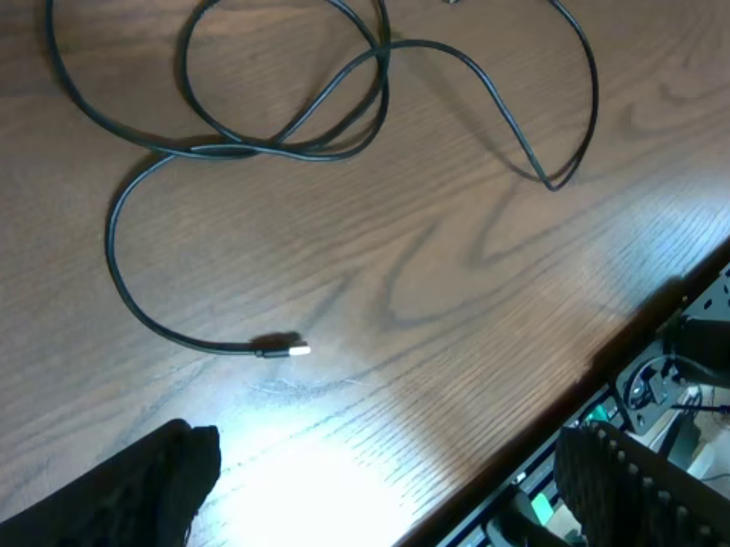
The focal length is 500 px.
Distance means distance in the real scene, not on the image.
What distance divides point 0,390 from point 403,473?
0.265 meters

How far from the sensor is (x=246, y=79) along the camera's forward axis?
0.338m

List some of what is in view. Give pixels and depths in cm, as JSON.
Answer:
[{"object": "plug", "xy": [285, 351], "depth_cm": 34.1}]

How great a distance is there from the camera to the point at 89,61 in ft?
0.989

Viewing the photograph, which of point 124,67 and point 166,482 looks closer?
point 166,482

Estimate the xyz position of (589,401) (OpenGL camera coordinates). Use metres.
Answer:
(0.202, -0.115, -0.434)

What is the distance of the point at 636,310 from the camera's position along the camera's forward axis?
488 mm

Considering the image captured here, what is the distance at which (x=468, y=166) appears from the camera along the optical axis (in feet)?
1.344

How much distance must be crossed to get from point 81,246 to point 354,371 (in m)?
0.193

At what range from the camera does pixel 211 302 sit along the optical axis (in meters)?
0.325

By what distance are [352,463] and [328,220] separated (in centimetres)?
17.8

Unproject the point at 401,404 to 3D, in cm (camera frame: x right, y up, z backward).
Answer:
(2.8, -10.1, -37.9)

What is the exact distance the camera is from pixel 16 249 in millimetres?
285

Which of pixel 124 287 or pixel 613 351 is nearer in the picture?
pixel 124 287

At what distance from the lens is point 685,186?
524mm

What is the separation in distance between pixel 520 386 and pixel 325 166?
24.9 centimetres

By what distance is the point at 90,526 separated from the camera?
65mm

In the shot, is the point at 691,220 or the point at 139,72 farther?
the point at 691,220
